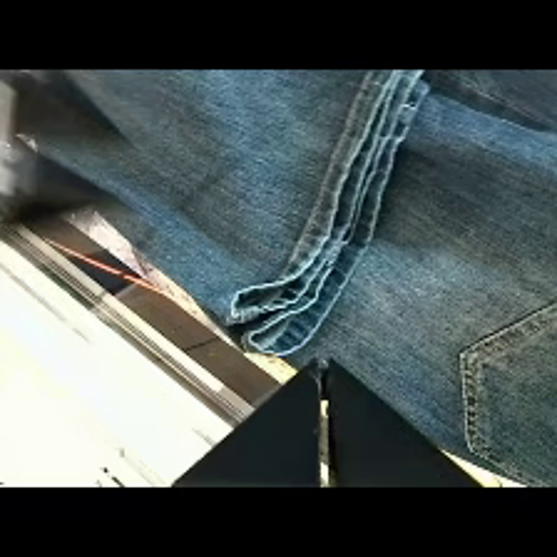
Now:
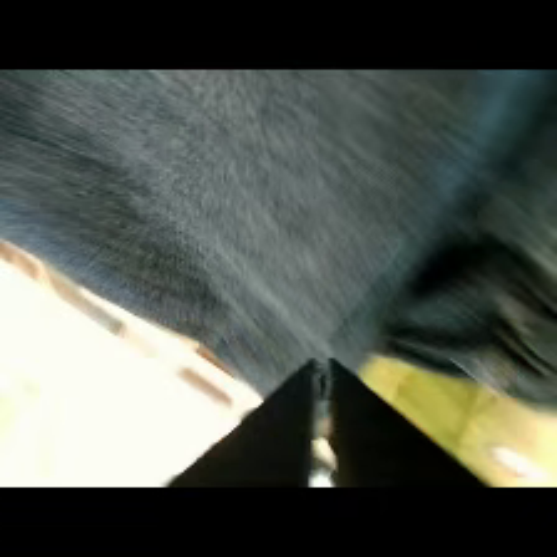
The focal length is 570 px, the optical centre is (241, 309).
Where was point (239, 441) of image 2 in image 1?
on the gripper
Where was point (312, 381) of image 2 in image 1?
on the gripper
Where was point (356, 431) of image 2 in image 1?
on the gripper
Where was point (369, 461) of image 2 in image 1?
on the gripper
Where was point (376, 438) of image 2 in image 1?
on the gripper
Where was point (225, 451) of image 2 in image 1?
on the gripper
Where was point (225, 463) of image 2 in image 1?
on the gripper
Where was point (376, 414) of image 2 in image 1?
on the gripper
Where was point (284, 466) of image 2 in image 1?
on the gripper
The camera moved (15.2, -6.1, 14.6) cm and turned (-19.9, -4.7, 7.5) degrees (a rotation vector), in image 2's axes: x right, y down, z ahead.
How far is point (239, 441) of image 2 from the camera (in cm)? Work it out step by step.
Same point in image 1: it moves with the camera, so can't triangulate
Estimated depth ≈ 11.3 cm
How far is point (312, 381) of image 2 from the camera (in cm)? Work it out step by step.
Same point in image 1: it moves with the camera, so can't triangulate
Estimated depth ≈ 15.0 cm
